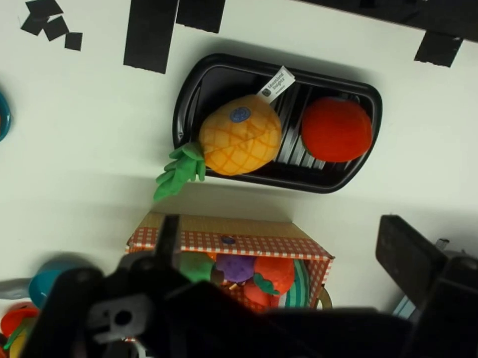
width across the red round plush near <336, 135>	77 mm
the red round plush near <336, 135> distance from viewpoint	413 mm
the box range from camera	491 mm
